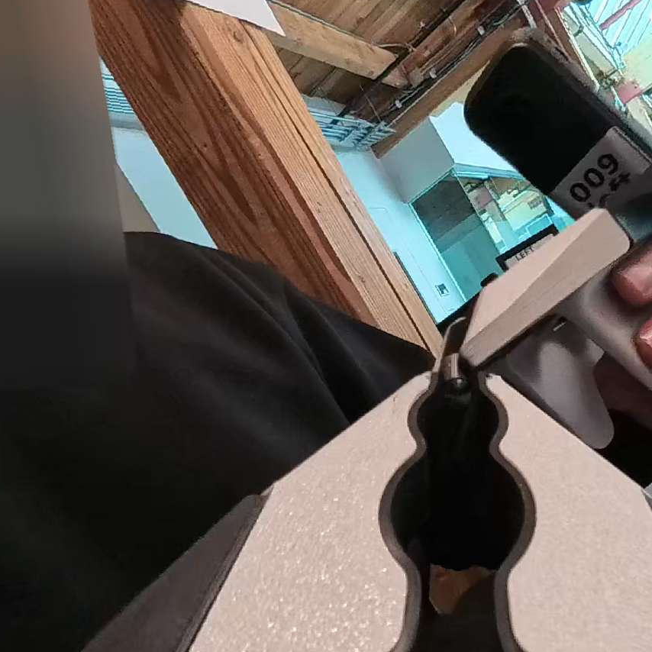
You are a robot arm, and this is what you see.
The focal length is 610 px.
Find the distance between the spot at [202, 195] and the camera. Answer in millimetres. Roughly 1017 millimetres.
Which lies at a shorter distance from the camera: the spot at [198, 351] or the spot at [143, 518]? It looks like the spot at [143, 518] is nearer.
camera to the spot at [199, 569] distance pls
Answer in millimetres. Roughly 82 millimetres.
Range to the spot at [227, 607]? Answer in millimetres. It's 75 millimetres away.
Identify whichever of the spot at [200, 91] and the spot at [337, 13] lies farther from the camera. I think the spot at [337, 13].
Find the distance between the spot at [337, 13] and the spot at [200, 91]. Answer in millimetres. Close to 4284 millimetres.
